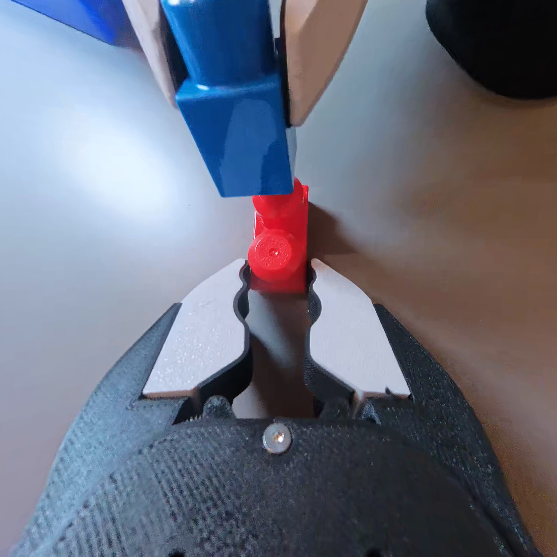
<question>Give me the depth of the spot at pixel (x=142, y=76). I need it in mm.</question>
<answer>Around 198 millimeters.</answer>
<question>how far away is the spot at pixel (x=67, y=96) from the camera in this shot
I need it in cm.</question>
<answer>Around 21 centimeters.</answer>
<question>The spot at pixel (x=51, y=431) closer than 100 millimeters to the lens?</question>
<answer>No.</answer>
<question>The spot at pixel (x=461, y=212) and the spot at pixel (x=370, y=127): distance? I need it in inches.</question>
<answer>Around 3 inches.</answer>
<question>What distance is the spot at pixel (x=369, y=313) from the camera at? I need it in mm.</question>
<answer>Around 89 millimeters.</answer>
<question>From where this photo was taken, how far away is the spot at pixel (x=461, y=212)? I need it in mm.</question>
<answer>Around 141 millimeters.</answer>
